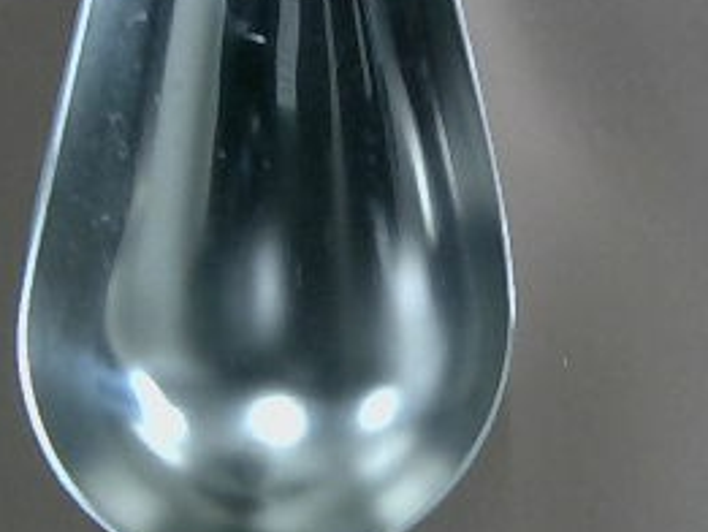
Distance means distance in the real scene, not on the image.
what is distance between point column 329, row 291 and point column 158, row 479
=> Around 5.3 centimetres.
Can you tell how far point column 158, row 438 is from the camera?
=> Around 27.5 centimetres.
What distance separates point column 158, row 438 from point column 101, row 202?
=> Around 5.1 centimetres.
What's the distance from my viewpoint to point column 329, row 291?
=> Around 26.9 centimetres.
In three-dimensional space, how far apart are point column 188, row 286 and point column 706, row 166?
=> Around 11.6 centimetres.
